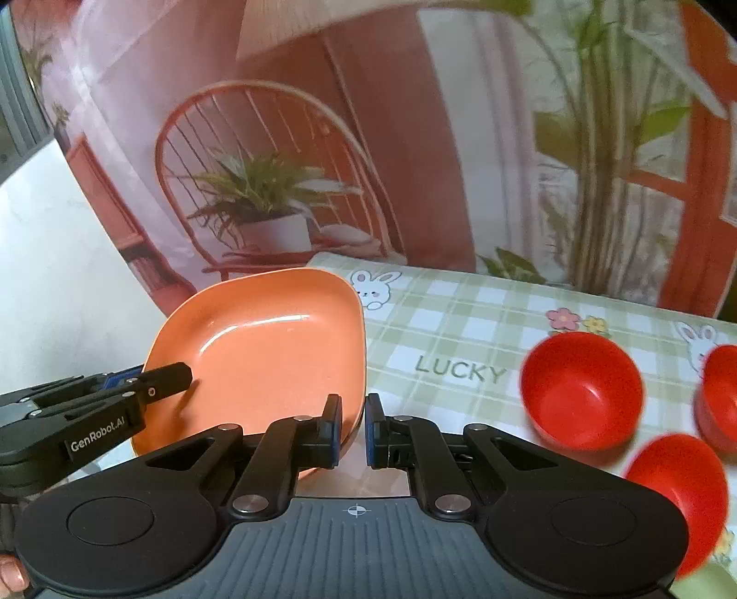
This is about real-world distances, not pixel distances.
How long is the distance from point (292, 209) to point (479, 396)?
1.302 ft

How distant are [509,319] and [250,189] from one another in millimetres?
427

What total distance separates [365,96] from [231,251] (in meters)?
0.43

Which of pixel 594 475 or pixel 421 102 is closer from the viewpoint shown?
pixel 594 475

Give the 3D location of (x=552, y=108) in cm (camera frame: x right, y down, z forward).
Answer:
(20.2, -21.7, 25.7)

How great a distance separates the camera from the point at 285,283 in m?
0.21

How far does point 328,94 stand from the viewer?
0.34m

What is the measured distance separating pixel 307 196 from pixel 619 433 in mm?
491

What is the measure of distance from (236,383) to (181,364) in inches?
1.39

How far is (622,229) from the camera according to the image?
1.017ft

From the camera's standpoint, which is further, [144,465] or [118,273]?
[118,273]

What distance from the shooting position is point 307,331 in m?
0.20

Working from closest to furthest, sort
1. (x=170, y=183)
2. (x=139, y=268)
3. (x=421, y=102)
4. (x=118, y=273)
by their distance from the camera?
(x=421, y=102), (x=170, y=183), (x=139, y=268), (x=118, y=273)

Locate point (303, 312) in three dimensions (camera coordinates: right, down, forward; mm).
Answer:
(-32, -6, 215)

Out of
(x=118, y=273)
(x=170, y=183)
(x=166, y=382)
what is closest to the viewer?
(x=166, y=382)

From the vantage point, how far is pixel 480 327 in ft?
1.23

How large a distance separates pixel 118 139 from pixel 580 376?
78.9 centimetres

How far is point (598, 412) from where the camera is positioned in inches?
9.79

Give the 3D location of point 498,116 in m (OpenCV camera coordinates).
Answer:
(0.152, -0.218, 0.294)

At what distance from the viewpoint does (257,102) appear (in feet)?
1.21

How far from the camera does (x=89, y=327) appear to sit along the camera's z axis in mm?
859

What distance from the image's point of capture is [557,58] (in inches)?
8.33

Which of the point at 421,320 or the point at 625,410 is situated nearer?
the point at 625,410
